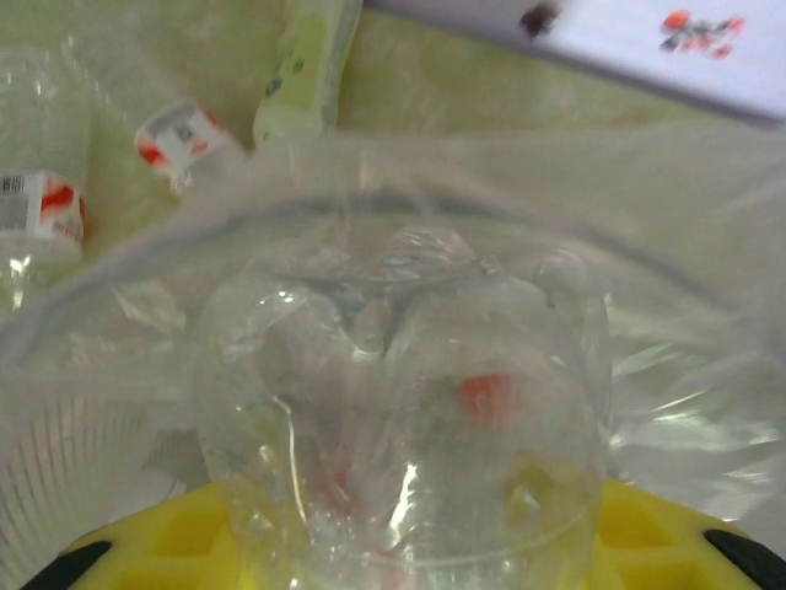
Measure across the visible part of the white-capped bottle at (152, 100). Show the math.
Physical size ≈ 5.8 cm
Endpoints: (127, 125), (173, 81)
Apparent size = √((173 - 127)² + (125 - 81)²) = 64 px
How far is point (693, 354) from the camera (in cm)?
40.9
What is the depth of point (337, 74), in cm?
40.1
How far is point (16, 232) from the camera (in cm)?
32.8
